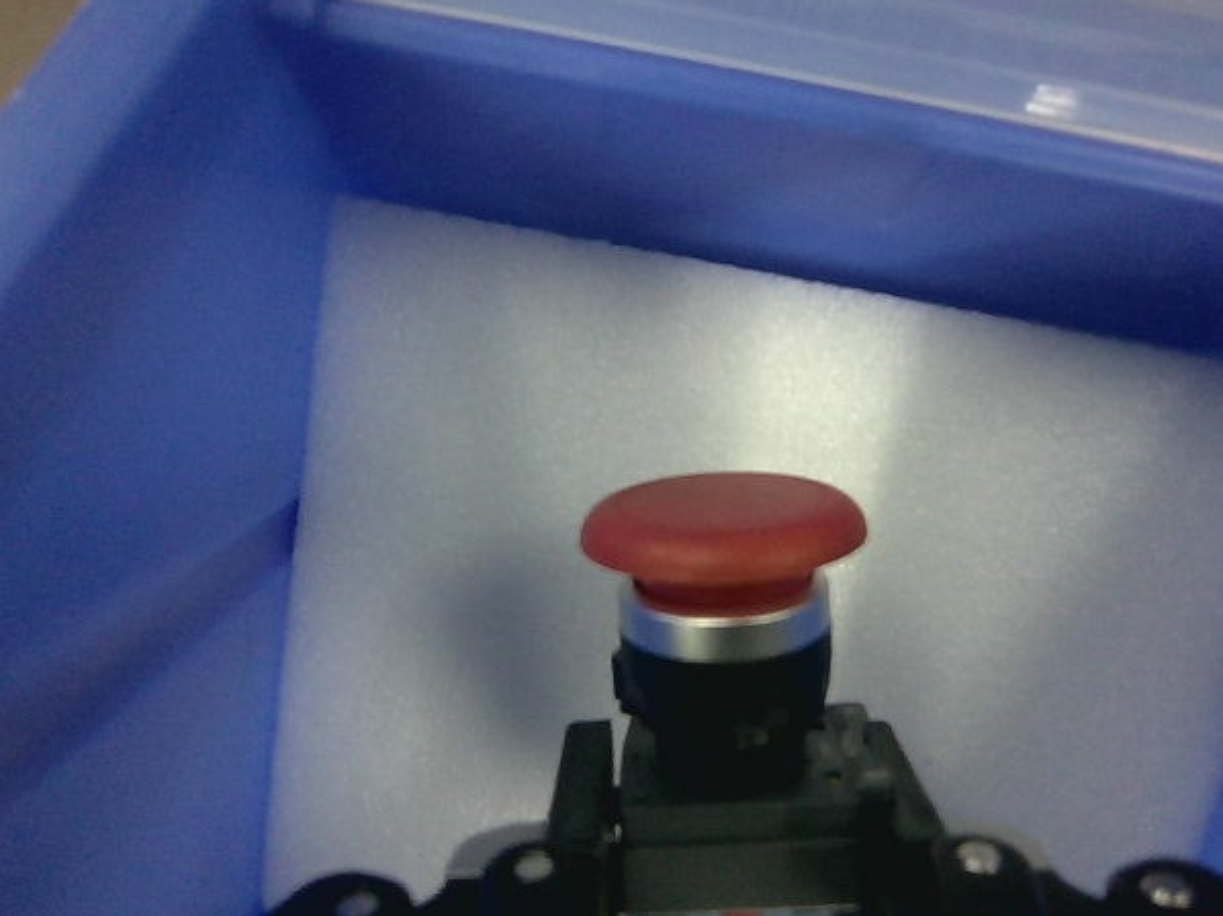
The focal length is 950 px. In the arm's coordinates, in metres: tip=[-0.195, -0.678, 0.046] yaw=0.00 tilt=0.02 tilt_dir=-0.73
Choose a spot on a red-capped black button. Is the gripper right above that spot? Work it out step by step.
Red-capped black button: at (725, 530)
Going straight down, the gripper lands at: (728, 779)
Gap right in the picture ≈ -0.001 m
Gap up in the picture ≈ 0.048 m
Picture right, in the arm's axes = (cos(yaw), sin(yaw)) = (cos(0.00), sin(0.00)) = (1.000, 0.000)
Picture up, in the arm's axes = (-sin(yaw), cos(yaw)) = (0.000, 1.000)
Move = gap right · picture right + gap up · picture up = -0.001 · (1.000, 0.000) + 0.048 · (0.000, 1.000) = (-0.001, 0.048) m
Goal = tip + move = (-0.195, -0.678) + (-0.001, 0.048) = (-0.196, -0.630) m
Distance to move = √((-0.001)² + 0.048²) = 0.048 m
Lined up (within 0.02 m)? 0.048 ≥ 0.02, so no
